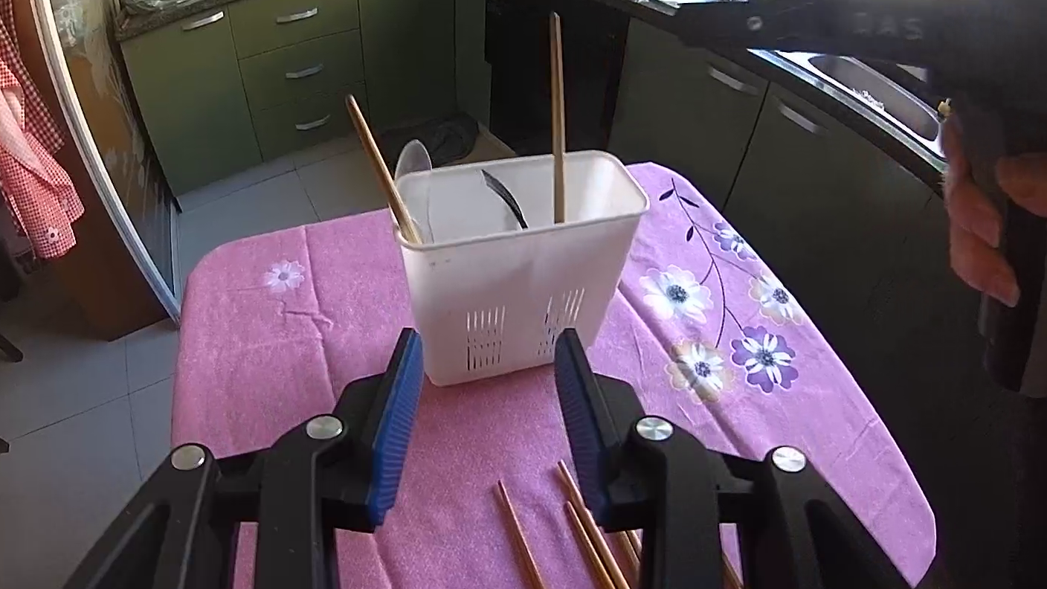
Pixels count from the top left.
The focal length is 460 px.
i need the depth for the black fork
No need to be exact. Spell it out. twenty-nine centimetres
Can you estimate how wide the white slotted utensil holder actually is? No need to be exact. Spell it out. thirteen centimetres
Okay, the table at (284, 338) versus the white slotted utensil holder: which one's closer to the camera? the white slotted utensil holder
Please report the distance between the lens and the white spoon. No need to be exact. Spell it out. twenty-five centimetres
